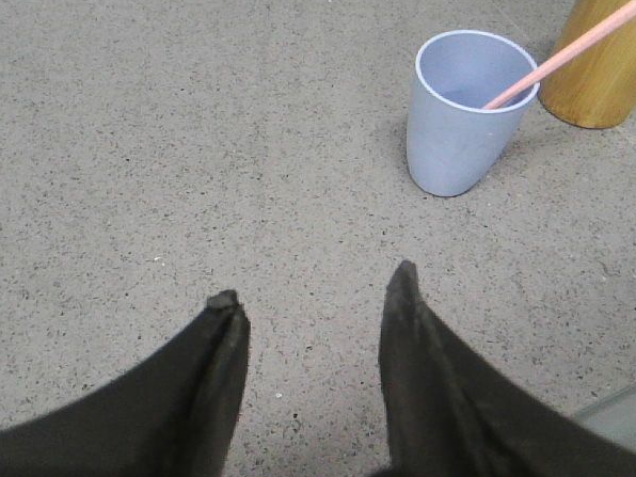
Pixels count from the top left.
[request] Distance from camera: which is greater, the spot at column 83, row 64 or the spot at column 75, row 209?
[reply] The spot at column 83, row 64 is the farther one.
[request] Quick one: depth of the spot at column 107, row 21?
[reply] Maybe 51.5 centimetres.
[request] Determine whether the spot at column 524, row 468 is located at a distance greater than 8 centimetres from the camera. Return a boolean.
[reply] False
[request] Of the two, the spot at column 592, row 275 and the spot at column 528, row 426, which one is farther back?
[reply] The spot at column 592, row 275 is the farther one.
[request] What is the depth value of the spot at column 118, row 242?
[reply] 38.0 centimetres.
[request] Roughly how far is the spot at column 118, row 242 from the spot at column 83, row 64 in the actual scene?
[reply] Estimated: 20.6 centimetres.
